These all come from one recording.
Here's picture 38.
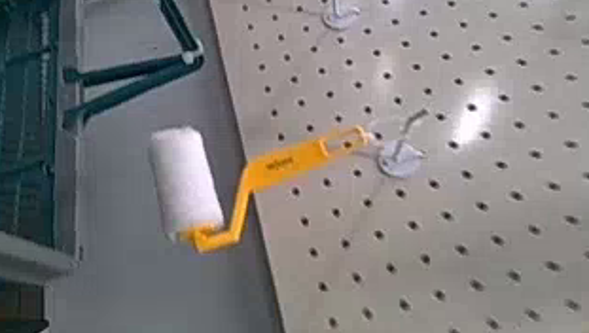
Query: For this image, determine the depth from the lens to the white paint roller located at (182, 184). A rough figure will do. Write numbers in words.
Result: Twenty-eight centimetres
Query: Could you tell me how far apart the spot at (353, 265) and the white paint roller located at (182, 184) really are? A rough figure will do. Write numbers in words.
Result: Sixteen centimetres
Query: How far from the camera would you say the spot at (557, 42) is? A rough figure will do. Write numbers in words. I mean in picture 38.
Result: Thirty-nine centimetres
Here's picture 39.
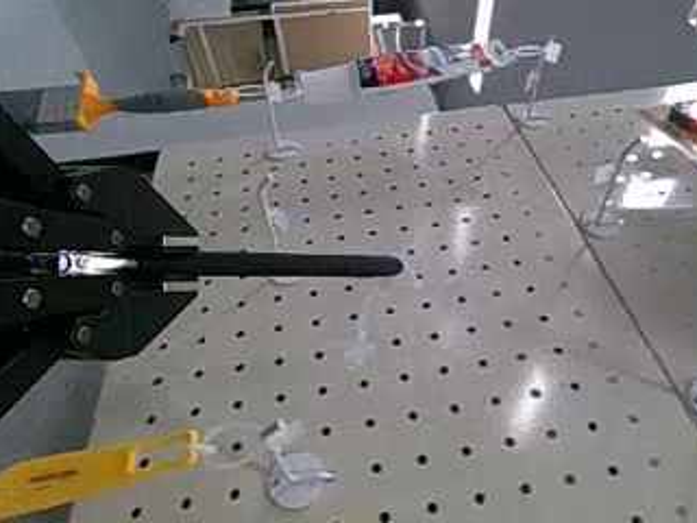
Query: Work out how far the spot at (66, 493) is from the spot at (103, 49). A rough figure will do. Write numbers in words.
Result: Three hundred six centimetres
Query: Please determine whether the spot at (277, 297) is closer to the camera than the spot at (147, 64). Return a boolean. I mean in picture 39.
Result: True
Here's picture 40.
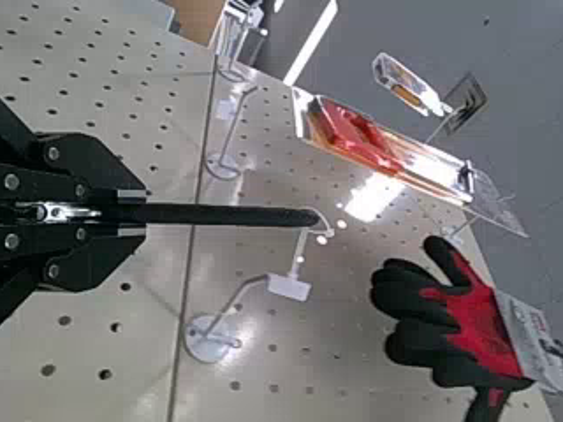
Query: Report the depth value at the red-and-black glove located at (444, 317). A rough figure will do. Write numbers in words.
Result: Twenty-six centimetres
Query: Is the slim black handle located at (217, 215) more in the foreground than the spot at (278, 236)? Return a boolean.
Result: True
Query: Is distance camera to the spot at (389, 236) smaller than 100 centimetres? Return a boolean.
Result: True
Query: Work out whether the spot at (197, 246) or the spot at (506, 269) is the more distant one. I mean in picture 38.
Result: The spot at (506, 269)
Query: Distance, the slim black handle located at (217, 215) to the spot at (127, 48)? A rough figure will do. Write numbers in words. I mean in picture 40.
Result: Thirty-six centimetres
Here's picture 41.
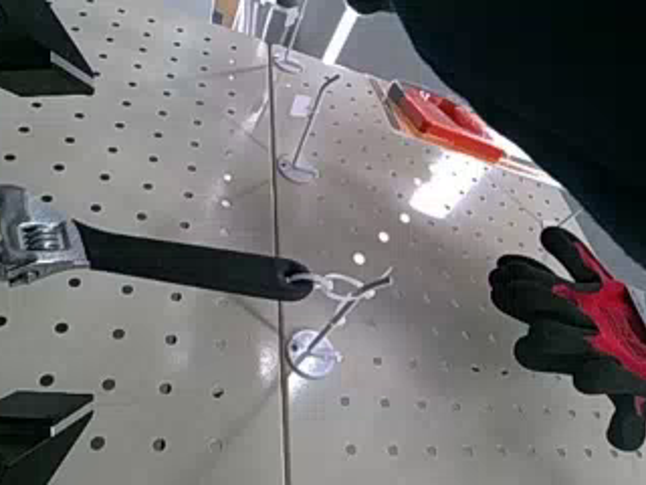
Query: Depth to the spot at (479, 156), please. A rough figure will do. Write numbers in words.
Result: Thirty-five centimetres
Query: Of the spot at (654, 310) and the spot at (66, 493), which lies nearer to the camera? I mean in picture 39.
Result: The spot at (66, 493)
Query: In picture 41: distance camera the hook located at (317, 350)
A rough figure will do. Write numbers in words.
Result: Twenty-eight centimetres
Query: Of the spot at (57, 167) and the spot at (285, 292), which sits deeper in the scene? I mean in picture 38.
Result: The spot at (285, 292)
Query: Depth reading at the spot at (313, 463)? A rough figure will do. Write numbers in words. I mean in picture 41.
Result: Twenty-four centimetres
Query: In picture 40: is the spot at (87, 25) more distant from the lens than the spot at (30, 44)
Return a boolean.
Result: True
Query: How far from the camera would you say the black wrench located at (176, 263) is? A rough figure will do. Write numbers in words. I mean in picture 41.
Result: Eighteen centimetres
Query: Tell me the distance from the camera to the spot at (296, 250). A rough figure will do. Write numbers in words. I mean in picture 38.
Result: Thirty-six centimetres
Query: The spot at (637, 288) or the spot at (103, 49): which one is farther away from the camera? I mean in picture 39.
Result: The spot at (103, 49)
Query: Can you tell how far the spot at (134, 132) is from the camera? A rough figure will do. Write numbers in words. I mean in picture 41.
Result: Thirty-three centimetres
